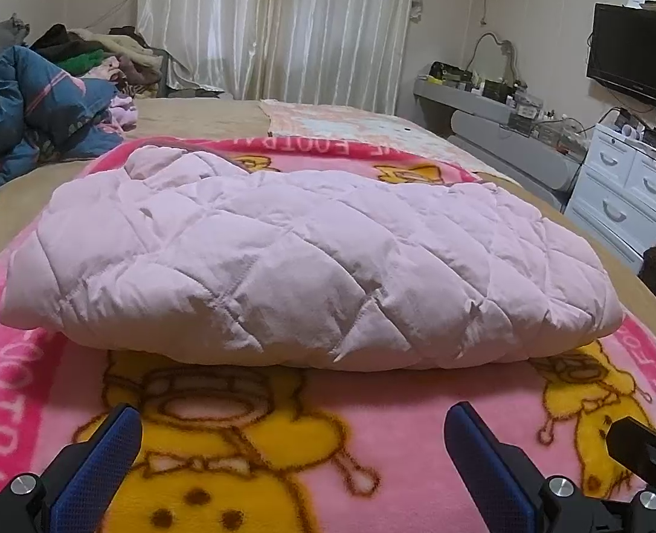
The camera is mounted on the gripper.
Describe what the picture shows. A pale pink quilted item lies folded on a pink blanket with yellow cartoon characters, in front of a robot gripper in a room with curtains, a wall-mounted screen and white drawers.
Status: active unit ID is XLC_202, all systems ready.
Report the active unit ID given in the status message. The active unit ID is XLC_202.
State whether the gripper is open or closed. Open
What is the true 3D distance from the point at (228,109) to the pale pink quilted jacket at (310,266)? 139.9 centimeters
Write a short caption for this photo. Quilted bundle on a bedroom blanket
